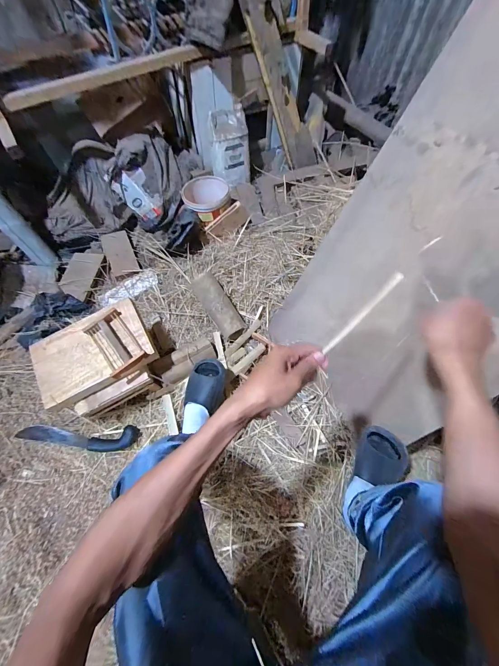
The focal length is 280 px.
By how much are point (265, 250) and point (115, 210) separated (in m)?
0.625

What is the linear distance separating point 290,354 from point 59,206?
3.966 feet

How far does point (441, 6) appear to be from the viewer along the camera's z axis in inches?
40.53

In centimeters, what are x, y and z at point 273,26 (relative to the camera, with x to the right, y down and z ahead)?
(7.9, -100.5, 91.5)

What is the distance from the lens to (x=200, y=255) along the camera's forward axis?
1.017 m

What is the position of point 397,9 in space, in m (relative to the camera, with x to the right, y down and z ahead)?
(0.603, -1.318, 1.138)

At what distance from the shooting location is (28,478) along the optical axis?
759 millimetres

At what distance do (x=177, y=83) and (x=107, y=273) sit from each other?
2.535 feet

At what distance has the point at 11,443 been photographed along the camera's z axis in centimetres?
79.2

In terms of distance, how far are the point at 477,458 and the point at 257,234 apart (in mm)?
921

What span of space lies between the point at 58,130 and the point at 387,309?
130.7 centimetres

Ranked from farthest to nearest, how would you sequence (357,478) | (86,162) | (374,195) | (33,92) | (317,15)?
(317,15) → (86,162) → (33,92) → (357,478) → (374,195)

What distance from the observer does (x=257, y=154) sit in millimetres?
1305

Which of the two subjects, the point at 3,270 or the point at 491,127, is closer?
the point at 491,127

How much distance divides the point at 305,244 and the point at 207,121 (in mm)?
621

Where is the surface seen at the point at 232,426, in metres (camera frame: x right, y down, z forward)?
(-0.019, 0.103, 0.306)

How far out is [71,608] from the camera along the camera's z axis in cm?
23.9

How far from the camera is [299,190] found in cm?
115.2

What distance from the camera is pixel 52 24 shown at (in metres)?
1.054

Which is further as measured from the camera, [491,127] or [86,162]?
[86,162]

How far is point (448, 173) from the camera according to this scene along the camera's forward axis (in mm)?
501

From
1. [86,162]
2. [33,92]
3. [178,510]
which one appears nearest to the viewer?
[178,510]
